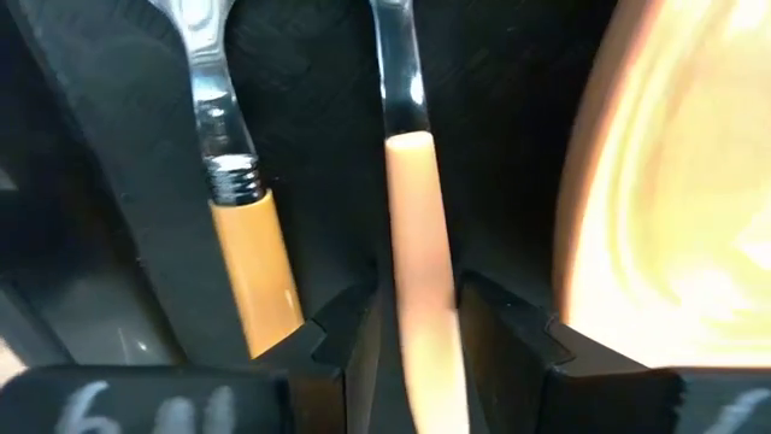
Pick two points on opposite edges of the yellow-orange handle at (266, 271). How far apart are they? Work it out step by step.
Actual size ≈ 1.5 cm
Edges: (230, 281), (289, 265)
Size in pixels = √((289 - 230)² + (281 - 265)²) = 61 px
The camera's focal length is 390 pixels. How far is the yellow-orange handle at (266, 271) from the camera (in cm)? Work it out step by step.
Distance from the camera = focal length · actual size / size in pixels = 390 · 1.5 / 61 = 9.6 cm
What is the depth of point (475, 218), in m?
0.108
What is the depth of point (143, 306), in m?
0.104
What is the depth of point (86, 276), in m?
0.092
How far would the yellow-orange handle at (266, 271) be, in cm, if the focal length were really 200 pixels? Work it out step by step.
Distance from the camera = focal length · actual size / size in pixels = 200 · 1.5 / 61 = 4.9 cm
